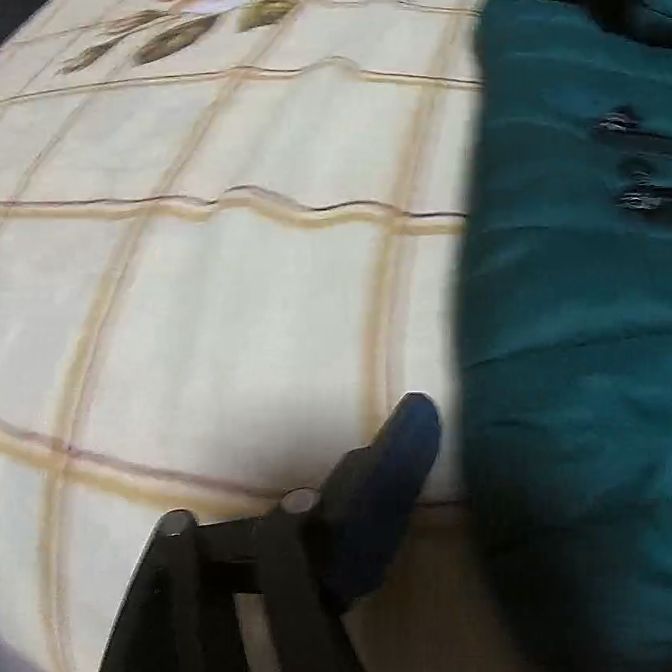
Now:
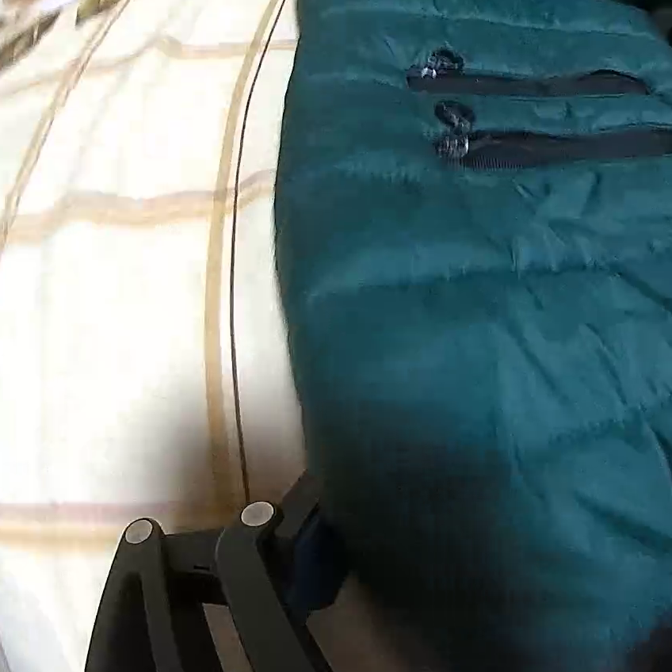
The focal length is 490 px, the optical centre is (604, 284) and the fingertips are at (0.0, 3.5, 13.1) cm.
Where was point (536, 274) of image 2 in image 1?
out of view
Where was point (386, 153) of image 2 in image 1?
[573, 200]
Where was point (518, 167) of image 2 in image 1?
out of view
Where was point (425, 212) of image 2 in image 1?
[609, 259]
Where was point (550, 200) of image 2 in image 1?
out of view
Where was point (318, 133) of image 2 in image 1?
[507, 173]
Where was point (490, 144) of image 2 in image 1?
[670, 201]
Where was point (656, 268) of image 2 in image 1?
out of view
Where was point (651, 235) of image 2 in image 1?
out of view
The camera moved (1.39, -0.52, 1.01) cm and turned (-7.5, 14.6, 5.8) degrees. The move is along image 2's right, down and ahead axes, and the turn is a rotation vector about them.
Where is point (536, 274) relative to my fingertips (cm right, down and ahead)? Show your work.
In image 1: out of view, so can't triangulate
Estimated depth ≈ 12.4 cm
Right of the camera = (x - centre x) * depth / focal length = (536 - 604) * 12.4 / 490 = -1.7 cm
Down from the camera = (y - centre y) * depth / focal length = (274 - 284) * 12.4 / 490 = -0.3 cm
From the fingertips = (right, down, depth) - fingertips = (-1.7, -0.3, 12.4) - (0.0, 3.5, 13.1) = (-1.7, -3.8, -0.7) cm
Between the fingers? no
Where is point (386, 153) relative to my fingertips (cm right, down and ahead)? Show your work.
In image 1: (573, 200)
Lens distortion: too large to triangulate
Estimated depth ≈ 13.0 cm
Right of the camera ≈ -6.4 cm
Down from the camera ≈ -3.9 cm
From the fingertips = (right, down, depth) - fingertips = (-6.4, -3.9, 13.0) - (0.0, 3.5, 13.1) = (-6.4, -7.4, -0.1) cm
Between the fingers? no
